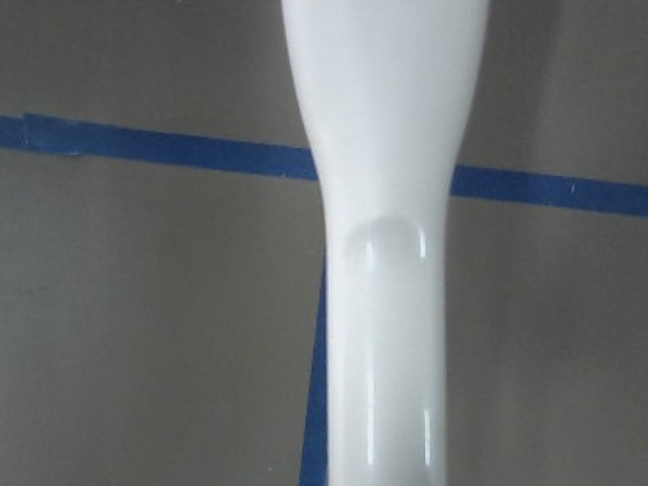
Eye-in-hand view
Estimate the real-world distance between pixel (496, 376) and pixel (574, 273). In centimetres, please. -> 4.4 centimeters
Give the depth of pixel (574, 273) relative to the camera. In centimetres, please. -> 23.5 centimeters
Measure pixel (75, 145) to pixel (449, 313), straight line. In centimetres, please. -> 13.1 centimeters
